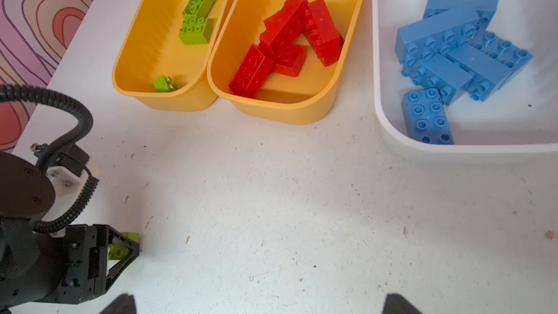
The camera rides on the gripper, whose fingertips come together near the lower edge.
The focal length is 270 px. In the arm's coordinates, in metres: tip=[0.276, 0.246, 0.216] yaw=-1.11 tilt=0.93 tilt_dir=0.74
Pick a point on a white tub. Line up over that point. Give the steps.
White tub: pixel (468, 150)
Spot straight below the gripper: (321, 291)
Gap right in the picture ≈ 0.132 m
Gap up in the picture ≈ 0.097 m
Picture right, in the arm's axes = (cos(yaw), sin(yaw)) = (cos(-1.11), sin(-1.11)) = (0.445, -0.896)
Picture up, in the arm's axes = (-sin(yaw), cos(yaw)) = (0.896, 0.445)
Move = gap right * picture right + gap up * picture up = 0.132 * (0.445, -0.896) + 0.097 * (0.896, 0.445) = (0.146, -0.075) m
New position = tip + move = (0.276, 0.246) + (0.146, -0.075) = (0.422, 0.171) m
Distance to move = sqrt(0.146^2 + (-0.075)^2) = 0.164 m
Already lined up (within 0.02 m)? 0.164 >= 0.02, so no
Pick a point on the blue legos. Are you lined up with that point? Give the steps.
Blue legos: pixel (459, 51)
Spot straight below the gripper: (321, 291)
Gap right in the picture ≈ 0.161 m
Gap up in the picture ≈ 0.205 m
Picture right, in the arm's axes = (cos(yaw), sin(yaw)) = (cos(-1.11), sin(-1.11)) = (0.445, -0.896)
Picture up, in the arm's axes = (-sin(yaw), cos(yaw)) = (0.896, 0.445)
Move = gap right * picture right + gap up * picture up = 0.161 * (0.445, -0.896) + 0.205 * (0.896, 0.445) = (0.255, -0.053) m
New position = tip + move = (0.276, 0.246) + (0.255, -0.053) = (0.531, 0.193) m
Distance to move = sqrt(0.255^2 + (-0.053)^2) = 0.260 m
Lined up (within 0.02 m)? 0.260 >= 0.02, so no
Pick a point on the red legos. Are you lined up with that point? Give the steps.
Red legos: pixel (286, 38)
Spot straight below the gripper: (321, 291)
Gap right in the picture ≈ -0.012 m
Gap up in the picture ≈ 0.276 m
Picture right, in the arm's axes = (cos(yaw), sin(yaw)) = (cos(-1.11), sin(-1.11)) = (0.445, -0.896)
Picture up, in the arm's axes = (-sin(yaw), cos(yaw)) = (0.896, 0.445)
Move = gap right * picture right + gap up * picture up = -0.012 * (0.445, -0.896) + 0.276 * (0.896, 0.445) = (0.242, 0.134) m
New position = tip + move = (0.276, 0.246) + (0.242, 0.134) = (0.518, 0.380) m
Distance to move = sqrt(0.242^2 + 0.134^2) = 0.277 m
Lined up (within 0.02 m)? 0.277 >= 0.02, so no
